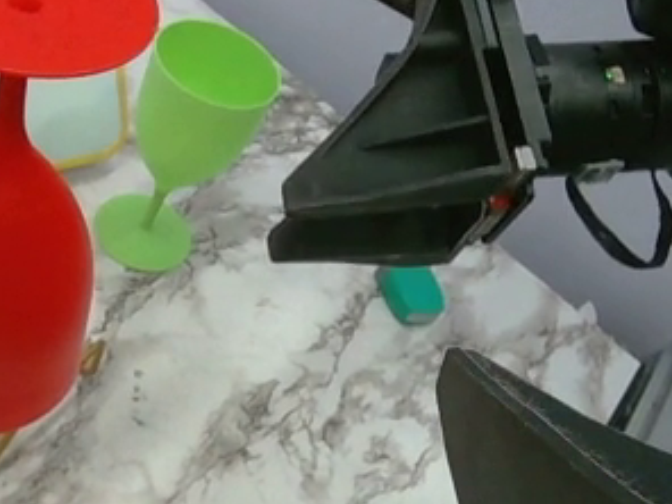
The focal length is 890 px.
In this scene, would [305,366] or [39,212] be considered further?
[305,366]

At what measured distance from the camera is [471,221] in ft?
1.21

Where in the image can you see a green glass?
(198, 123)

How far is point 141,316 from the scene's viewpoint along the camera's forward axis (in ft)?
1.99

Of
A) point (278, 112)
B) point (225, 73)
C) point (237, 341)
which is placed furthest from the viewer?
point (278, 112)

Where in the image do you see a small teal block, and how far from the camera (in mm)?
(414, 296), 717 mm

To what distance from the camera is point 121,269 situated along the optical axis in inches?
24.60

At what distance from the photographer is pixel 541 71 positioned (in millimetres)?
362

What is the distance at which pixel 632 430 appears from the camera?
2.475ft

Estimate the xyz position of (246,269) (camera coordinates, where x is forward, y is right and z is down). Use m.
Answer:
(0.679, -0.070, 0.013)

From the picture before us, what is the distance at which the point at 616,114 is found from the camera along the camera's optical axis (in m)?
0.37

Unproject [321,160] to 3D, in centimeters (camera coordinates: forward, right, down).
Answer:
(33.5, -0.6, -3.4)

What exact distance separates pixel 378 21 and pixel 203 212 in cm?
28.2

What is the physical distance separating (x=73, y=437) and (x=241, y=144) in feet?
0.69

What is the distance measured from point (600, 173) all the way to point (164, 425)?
316mm

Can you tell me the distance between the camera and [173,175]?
1.902ft

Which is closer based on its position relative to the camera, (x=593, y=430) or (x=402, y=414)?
(x=593, y=430)

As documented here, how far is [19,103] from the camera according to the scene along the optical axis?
0.26 m

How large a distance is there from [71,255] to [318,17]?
24.72 inches
